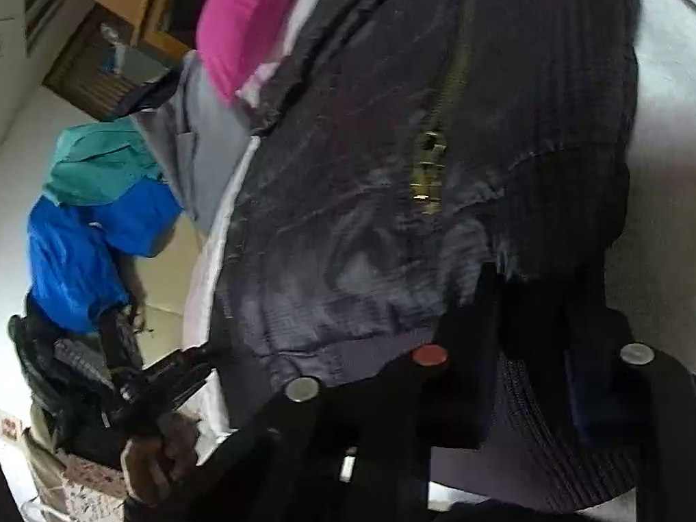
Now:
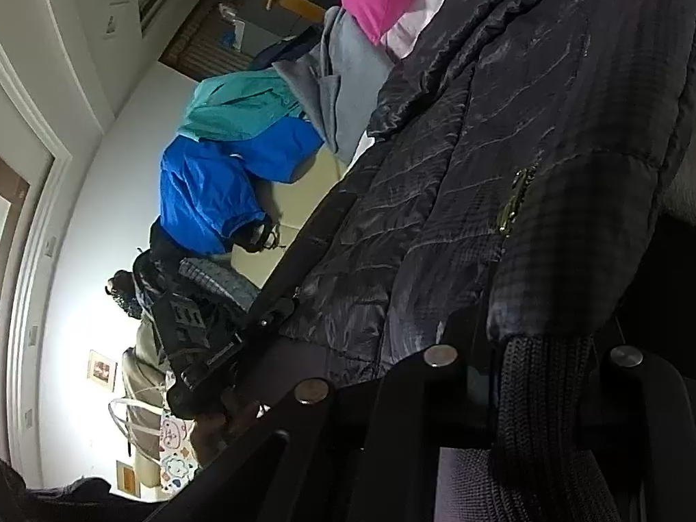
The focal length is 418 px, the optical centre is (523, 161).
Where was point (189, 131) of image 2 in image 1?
[52, 191]
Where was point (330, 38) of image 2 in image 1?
[188, 87]
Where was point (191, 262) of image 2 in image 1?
[66, 345]
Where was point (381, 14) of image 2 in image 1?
[234, 69]
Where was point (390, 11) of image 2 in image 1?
[244, 65]
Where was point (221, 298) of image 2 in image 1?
[99, 385]
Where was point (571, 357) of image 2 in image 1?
on the gripper
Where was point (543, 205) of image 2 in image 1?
moved
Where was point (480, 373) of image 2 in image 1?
on the gripper
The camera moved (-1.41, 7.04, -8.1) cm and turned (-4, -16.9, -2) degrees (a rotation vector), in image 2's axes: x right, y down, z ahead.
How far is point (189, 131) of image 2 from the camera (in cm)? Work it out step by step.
In image 1: (52, 191)
Lens distortion: too large to triangulate
Depth ≈ 83.4 cm
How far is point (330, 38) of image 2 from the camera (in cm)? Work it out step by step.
In image 1: (188, 87)
Lens distortion: too large to triangulate
Depth ≈ 93.6 cm
